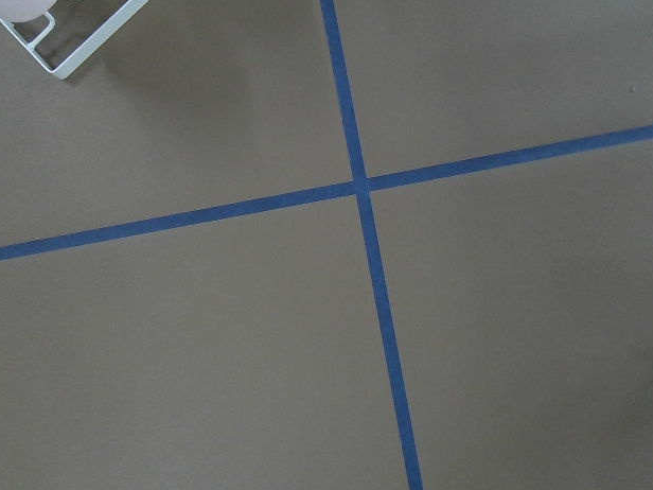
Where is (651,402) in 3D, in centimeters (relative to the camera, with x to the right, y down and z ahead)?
(23.4, 11.4, 35.2)

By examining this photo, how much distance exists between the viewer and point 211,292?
14.29 inches

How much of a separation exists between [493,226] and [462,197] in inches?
1.19

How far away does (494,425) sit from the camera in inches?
13.98

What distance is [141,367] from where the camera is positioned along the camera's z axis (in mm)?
364

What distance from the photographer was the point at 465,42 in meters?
0.36

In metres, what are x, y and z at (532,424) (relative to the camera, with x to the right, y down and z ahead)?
(0.149, 0.130, 0.354)

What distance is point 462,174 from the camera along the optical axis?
358mm

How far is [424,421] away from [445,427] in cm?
1.6

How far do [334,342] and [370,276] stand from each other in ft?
0.18

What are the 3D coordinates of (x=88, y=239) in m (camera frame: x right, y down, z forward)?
(-0.176, -0.004, 0.366)

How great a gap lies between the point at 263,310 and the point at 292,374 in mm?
52

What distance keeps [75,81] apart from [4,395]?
240 mm

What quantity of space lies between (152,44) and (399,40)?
0.597ft

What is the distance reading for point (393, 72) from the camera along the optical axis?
360 mm

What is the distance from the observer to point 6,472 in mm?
367

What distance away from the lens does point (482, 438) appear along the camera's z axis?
0.35m

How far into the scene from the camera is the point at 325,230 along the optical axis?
0.36 metres
